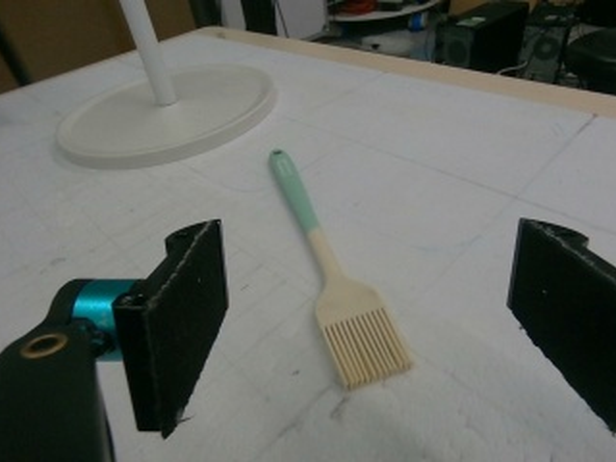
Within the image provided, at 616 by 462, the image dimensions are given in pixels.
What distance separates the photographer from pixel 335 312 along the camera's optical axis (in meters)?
0.188

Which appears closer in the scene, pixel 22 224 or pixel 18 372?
pixel 18 372

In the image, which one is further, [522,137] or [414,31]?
[414,31]

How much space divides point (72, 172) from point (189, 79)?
17.1 cm

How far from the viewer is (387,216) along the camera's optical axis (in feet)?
0.805

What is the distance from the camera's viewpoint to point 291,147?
0.328 metres

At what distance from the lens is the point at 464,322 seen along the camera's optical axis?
0.181m

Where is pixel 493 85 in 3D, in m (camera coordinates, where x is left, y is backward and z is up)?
(-0.173, -0.381, 0.135)

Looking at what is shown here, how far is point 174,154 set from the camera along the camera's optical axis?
334 mm

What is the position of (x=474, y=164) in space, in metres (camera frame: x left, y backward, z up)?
(-0.111, -0.274, 0.044)

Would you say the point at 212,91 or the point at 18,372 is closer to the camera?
the point at 18,372

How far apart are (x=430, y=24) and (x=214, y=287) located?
3108 mm

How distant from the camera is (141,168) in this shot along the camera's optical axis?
0.337 m

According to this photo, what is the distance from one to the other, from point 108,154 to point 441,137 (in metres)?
0.260

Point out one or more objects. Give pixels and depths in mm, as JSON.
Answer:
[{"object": "brush", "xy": [332, 260], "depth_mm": 219}]

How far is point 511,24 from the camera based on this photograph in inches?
61.67

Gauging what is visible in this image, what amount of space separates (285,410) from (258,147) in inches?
8.77

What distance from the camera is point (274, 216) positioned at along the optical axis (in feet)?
0.857
